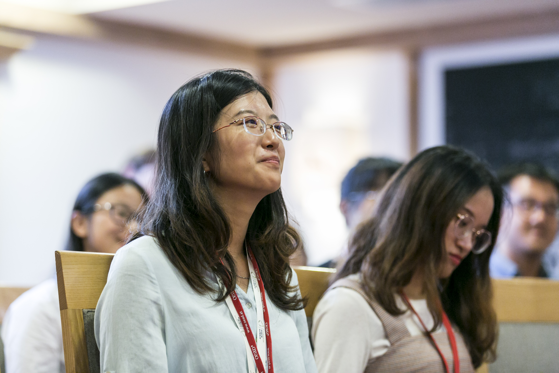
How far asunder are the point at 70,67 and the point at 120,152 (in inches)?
35.7

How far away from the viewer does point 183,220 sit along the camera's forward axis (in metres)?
2.89

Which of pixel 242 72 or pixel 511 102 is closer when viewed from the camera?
pixel 242 72

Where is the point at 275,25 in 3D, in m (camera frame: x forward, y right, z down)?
(10.32, -0.03, -1.31)

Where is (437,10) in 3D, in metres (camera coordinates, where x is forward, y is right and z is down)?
(9.39, 1.18, -1.31)

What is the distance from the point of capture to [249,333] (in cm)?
295

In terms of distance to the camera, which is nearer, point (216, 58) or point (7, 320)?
point (7, 320)

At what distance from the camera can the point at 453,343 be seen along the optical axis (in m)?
4.06

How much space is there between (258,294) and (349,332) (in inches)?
25.6

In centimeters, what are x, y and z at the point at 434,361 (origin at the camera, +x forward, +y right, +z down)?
(385, 47, 53)

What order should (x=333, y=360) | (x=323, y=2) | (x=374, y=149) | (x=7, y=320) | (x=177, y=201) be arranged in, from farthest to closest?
1. (x=374, y=149)
2. (x=323, y=2)
3. (x=7, y=320)
4. (x=333, y=360)
5. (x=177, y=201)

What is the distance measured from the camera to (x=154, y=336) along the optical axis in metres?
2.67

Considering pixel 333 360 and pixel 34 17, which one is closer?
pixel 333 360

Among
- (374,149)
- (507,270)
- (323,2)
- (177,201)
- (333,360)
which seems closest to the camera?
(177,201)

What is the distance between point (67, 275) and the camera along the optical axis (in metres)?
3.04

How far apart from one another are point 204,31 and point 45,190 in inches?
87.8

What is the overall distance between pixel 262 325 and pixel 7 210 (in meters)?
6.02

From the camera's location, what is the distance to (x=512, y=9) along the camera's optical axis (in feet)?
30.3

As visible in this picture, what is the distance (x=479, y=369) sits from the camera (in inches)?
177

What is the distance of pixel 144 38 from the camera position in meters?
10.3

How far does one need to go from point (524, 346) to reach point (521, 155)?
5036 millimetres

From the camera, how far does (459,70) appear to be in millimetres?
10250

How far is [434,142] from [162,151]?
743 cm
